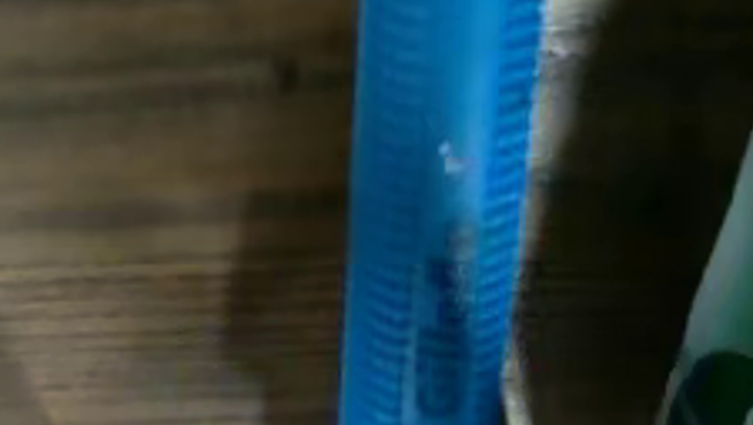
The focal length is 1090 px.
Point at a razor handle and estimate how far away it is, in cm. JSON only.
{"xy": [463, 85], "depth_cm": 6.3}
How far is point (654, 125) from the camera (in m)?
0.08
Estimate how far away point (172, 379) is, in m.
0.09
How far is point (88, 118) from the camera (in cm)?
8.0
